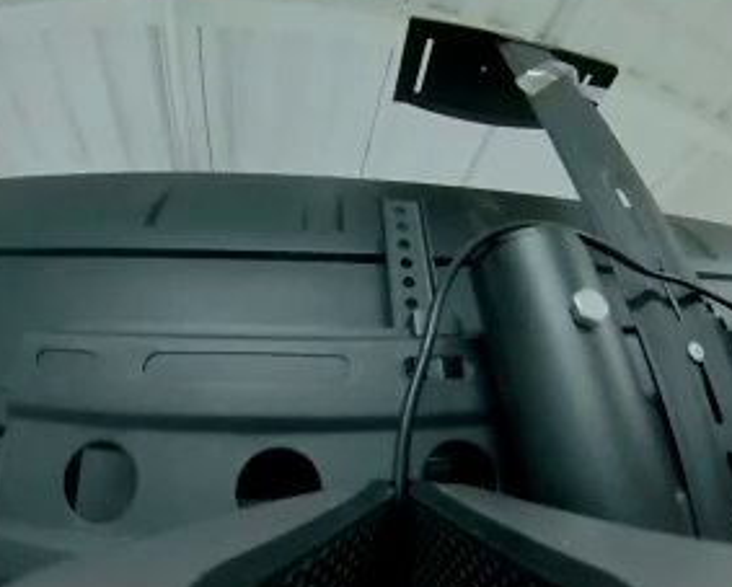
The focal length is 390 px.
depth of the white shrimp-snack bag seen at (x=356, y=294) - Not in this picture
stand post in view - Yes
